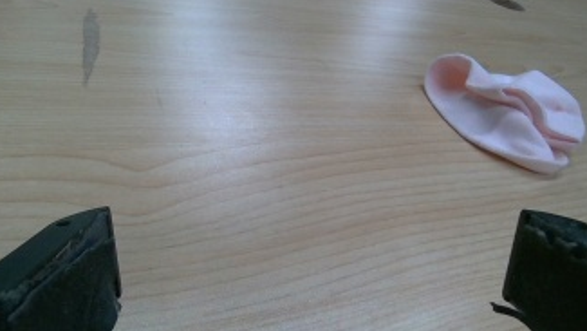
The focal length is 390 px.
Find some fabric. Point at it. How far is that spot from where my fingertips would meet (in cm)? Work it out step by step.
Where the fingertips would meet: at (304, 241), depth ≈ 11.4 cm
Fabric: at (513, 114), depth ≈ 22.9 cm
Ahead = object depth - fingertip depth = 22.9 - 11.4 = 11.5 cm
Right of the fingertips ≈ 13.3 cm
Down from the fingertips ≈ -6.7 cm
Straight-line distance = √(ahead² + right² + down²) = √(11.5² + 13.3² + (-6.7)²) = 18.8 cm
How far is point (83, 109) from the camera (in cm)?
18.1
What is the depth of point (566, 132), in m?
0.231
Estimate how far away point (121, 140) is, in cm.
17.1
